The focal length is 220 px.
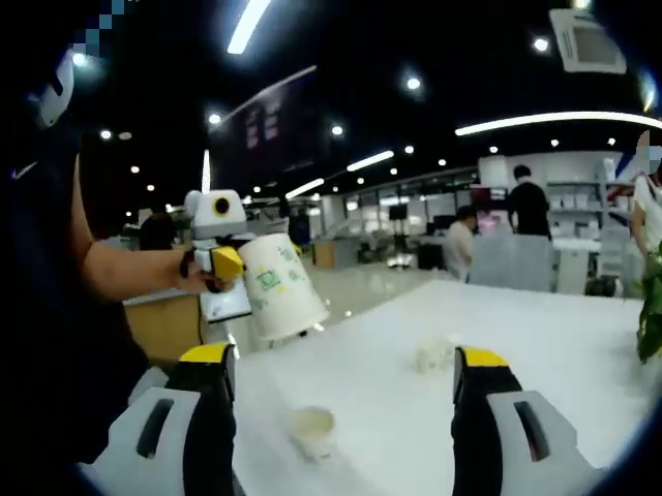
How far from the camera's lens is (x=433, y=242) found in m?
4.262

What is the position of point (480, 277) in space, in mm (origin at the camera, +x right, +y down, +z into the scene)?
(737, 140, 995)

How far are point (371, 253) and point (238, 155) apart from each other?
538.5 cm

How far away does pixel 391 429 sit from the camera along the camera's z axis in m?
0.287

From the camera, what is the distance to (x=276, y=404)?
1.216ft

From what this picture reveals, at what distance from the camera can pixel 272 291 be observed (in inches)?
6.69

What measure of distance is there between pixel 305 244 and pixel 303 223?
24.02 inches

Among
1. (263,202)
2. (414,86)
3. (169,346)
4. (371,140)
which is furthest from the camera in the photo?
(263,202)

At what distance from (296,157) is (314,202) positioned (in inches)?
226.69

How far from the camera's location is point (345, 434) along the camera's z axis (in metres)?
0.287

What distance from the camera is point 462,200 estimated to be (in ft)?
16.629

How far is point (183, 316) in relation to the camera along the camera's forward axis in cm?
148.3

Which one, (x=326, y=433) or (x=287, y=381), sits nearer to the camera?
(x=326, y=433)

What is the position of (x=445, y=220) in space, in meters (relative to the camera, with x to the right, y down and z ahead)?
(2.434, -0.720, 4.724)

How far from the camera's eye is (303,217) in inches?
247.67

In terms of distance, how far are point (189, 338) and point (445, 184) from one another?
618.7 centimetres

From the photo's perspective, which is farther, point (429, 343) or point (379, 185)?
point (379, 185)

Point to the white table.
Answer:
[559, 340]
